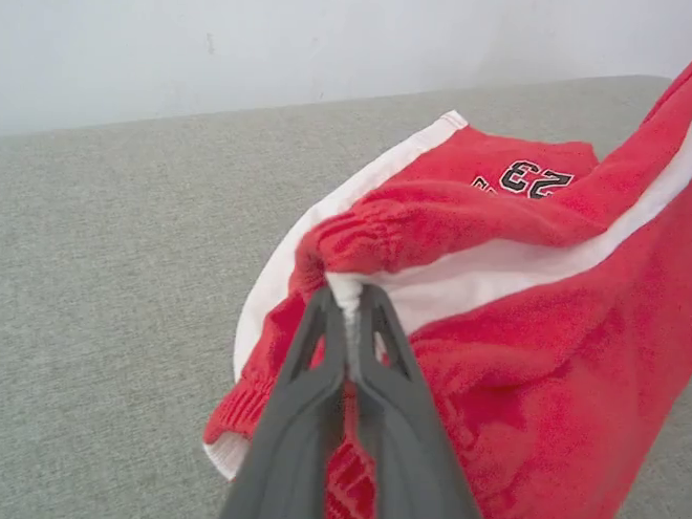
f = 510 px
Looking at the spot at 457,5 and the spot at 437,92, the one further back is the spot at 457,5.
The spot at 338,48 sits 0.57 m from the camera.
Checking the spot at 220,184 against the spot at 135,381, the farther from the camera turns out to be the spot at 220,184.
Measured from the camera, the closer of the spot at 178,78 and the spot at 346,155 is the spot at 346,155.
Straight-line distance, the spot at 437,92 to the spot at 135,381: 0.37 m.
